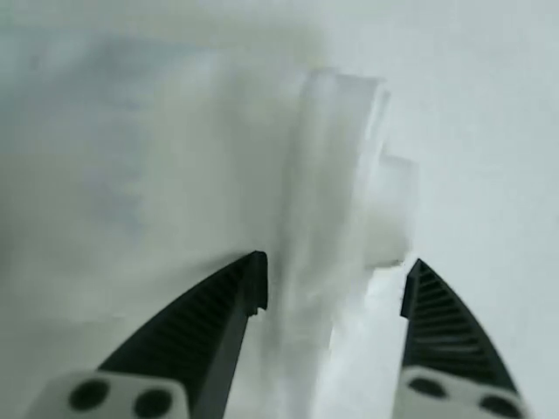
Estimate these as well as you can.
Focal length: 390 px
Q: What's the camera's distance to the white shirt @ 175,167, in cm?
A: 14.7 cm
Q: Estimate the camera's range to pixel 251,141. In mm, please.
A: 142 mm
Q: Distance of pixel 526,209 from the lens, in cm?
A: 15.3 cm
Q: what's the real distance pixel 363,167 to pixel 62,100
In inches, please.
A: 4.4 in
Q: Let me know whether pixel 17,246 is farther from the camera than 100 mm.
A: yes
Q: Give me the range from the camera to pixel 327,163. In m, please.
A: 0.143 m
